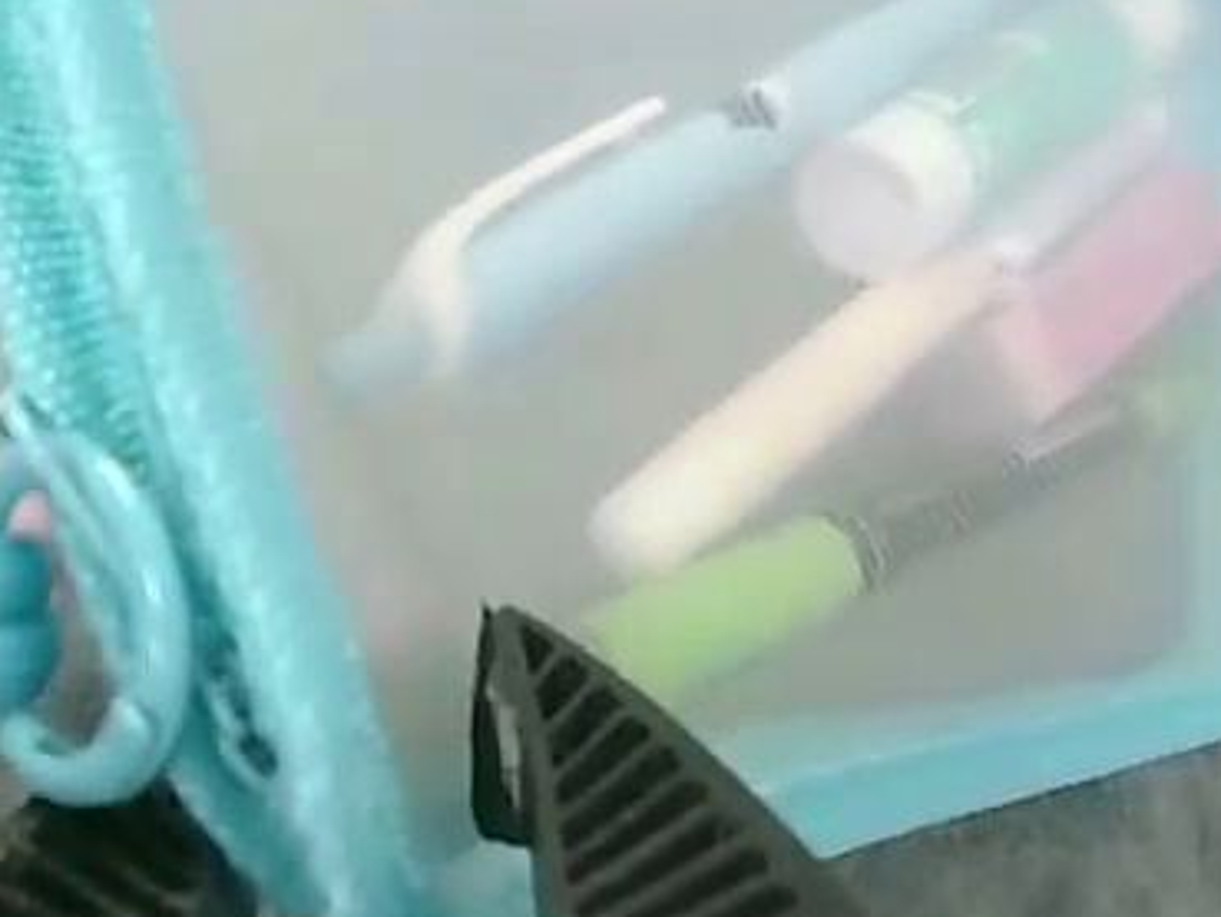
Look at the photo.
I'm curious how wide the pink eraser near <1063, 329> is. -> 0.8 inches, roughly.
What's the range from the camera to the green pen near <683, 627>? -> Around 8.0 inches.
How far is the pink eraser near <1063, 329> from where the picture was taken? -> Around 9.4 inches.
